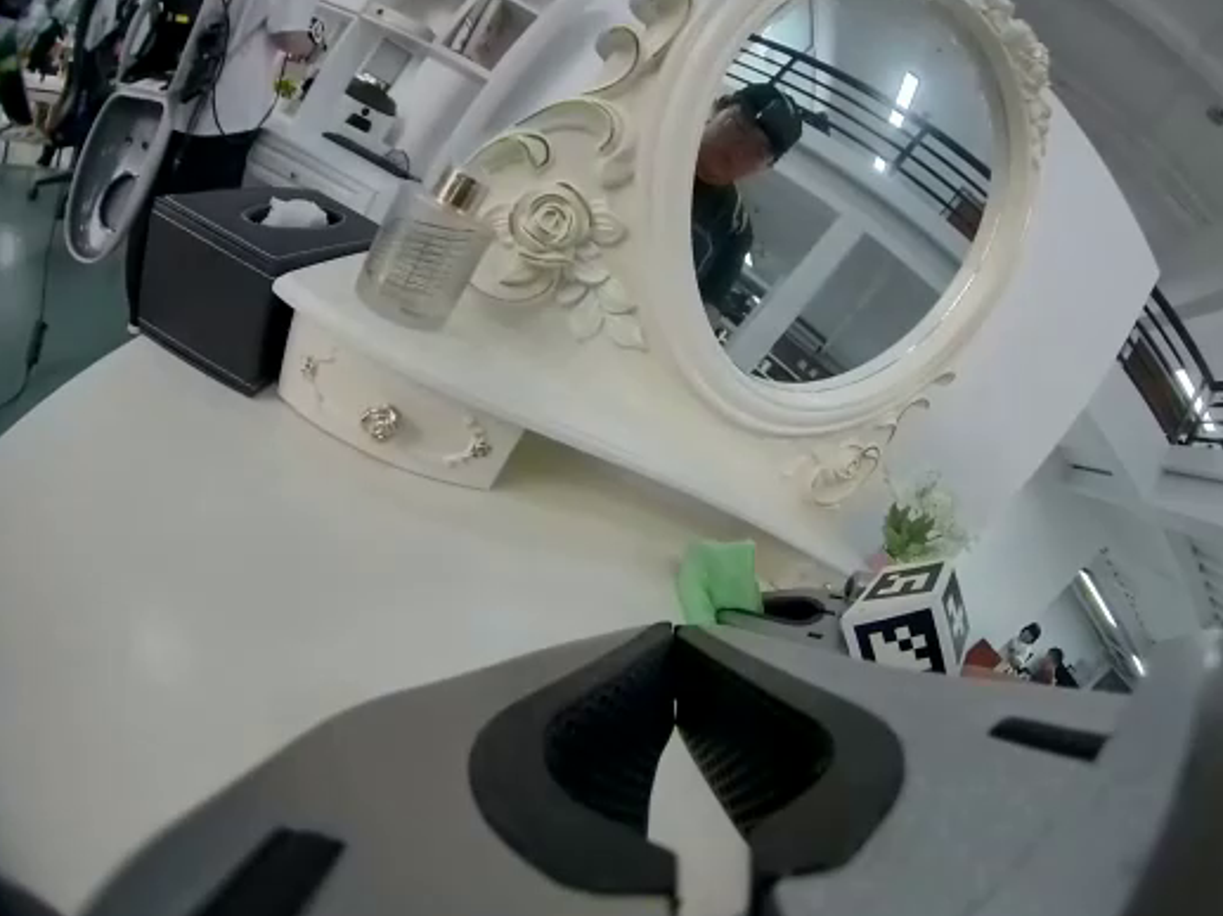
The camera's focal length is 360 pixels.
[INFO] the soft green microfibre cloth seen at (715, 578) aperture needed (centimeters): 7.3
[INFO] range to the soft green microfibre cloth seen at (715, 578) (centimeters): 31.7
